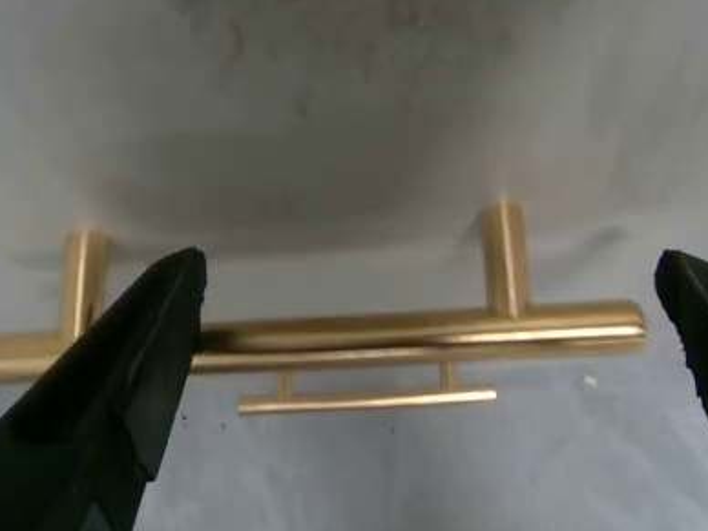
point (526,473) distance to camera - 52.9 cm
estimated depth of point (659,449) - 52.3 cm
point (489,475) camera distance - 53.1 cm
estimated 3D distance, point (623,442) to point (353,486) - 25.0 cm
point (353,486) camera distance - 54.1 cm
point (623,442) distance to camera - 52.8 cm
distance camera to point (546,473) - 52.7 cm
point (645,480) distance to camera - 51.7 cm
